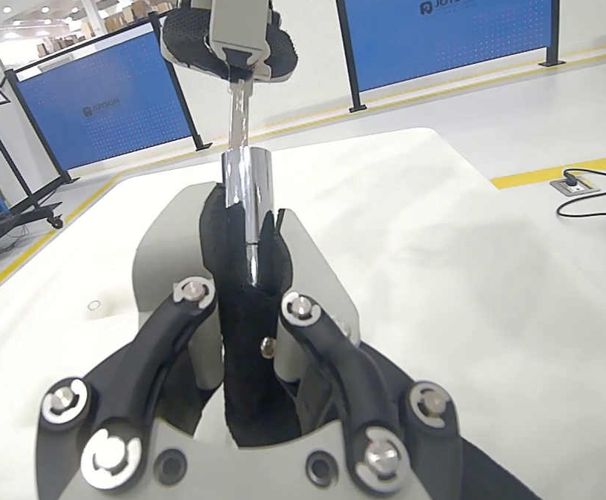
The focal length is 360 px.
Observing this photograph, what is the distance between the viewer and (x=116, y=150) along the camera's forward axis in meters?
3.21

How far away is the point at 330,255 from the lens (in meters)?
0.35

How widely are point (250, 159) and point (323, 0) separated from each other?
9.936ft

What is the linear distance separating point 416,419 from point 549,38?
3455mm

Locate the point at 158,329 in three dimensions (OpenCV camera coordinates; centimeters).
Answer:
(-3.4, 1.9, 8.1)

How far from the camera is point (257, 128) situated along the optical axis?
3.13 meters

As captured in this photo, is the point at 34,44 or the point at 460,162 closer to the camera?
the point at 460,162

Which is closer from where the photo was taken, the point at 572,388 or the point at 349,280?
the point at 572,388

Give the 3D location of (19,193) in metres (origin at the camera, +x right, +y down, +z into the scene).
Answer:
(-2.488, -0.477, 2.744)

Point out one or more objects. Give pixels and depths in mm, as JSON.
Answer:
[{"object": "lock", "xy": [248, 177], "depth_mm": 122}]

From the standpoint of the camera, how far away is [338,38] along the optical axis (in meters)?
2.68

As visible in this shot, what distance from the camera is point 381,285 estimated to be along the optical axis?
305 mm

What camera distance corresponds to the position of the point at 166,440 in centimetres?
6.4

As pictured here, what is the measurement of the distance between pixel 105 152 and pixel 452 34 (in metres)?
3.19

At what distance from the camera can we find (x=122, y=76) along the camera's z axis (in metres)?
2.79

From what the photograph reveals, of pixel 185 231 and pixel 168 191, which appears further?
pixel 168 191

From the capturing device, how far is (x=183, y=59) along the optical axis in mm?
131

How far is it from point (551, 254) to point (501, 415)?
0.522 feet
